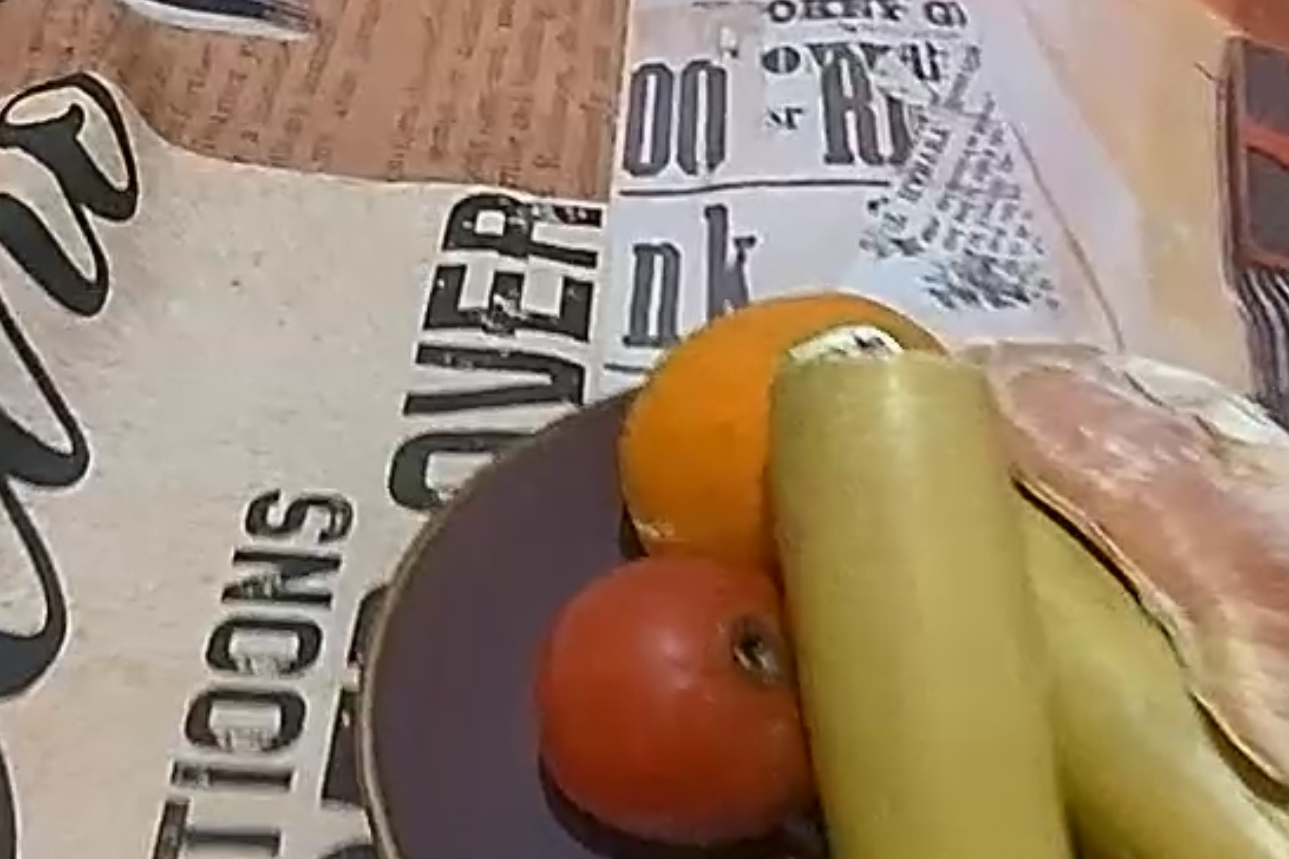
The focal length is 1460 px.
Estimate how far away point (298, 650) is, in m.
0.264
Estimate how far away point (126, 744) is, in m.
0.243
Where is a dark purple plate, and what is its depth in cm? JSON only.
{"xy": [461, 680], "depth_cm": 24.9}
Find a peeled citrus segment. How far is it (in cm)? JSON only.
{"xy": [1214, 560], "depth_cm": 23.4}
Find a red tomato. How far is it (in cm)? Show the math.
Location: (676, 694)
Opposite edges: (635, 561), (693, 850)
Apparent size = sqrt((693 - 635)^2 + (850 - 561)^2) = 295 px
Actual size ≈ 4.7 cm
Distance = focal length * actual size / apparent size = 1460 * 4.7 / 295 = 23.3 cm
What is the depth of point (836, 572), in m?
0.214
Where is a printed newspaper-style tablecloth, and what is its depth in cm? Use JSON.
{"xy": [17, 489], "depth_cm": 27.5}
